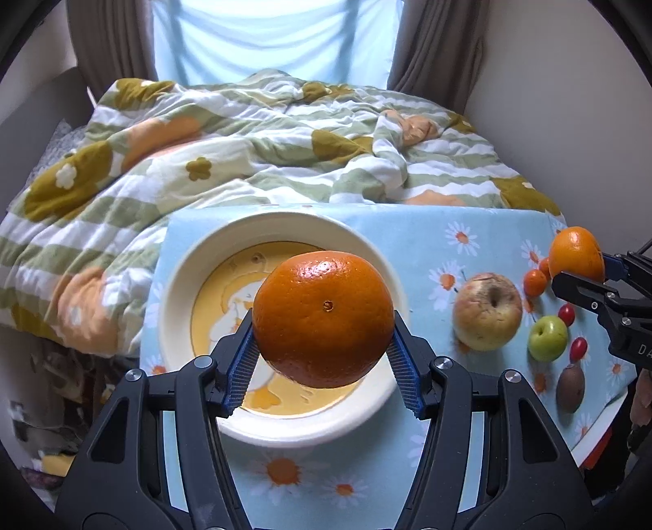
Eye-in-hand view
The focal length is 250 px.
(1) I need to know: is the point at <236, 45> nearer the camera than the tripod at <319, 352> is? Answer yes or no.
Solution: No tripod in this image.
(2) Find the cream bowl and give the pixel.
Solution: <183, 281>
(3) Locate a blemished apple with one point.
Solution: <487, 312>
